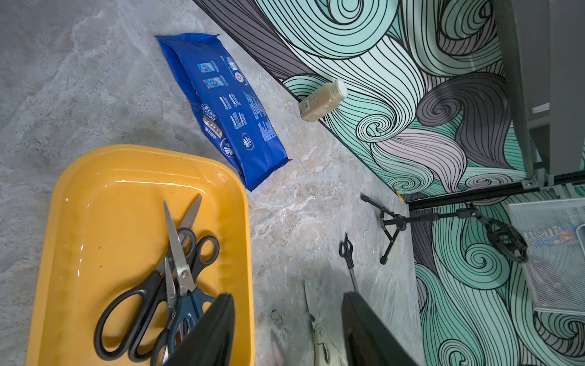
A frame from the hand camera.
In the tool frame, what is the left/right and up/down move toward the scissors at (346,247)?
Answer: 13.9 cm to the right, 25.5 cm down
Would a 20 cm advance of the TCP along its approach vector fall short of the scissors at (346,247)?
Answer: yes
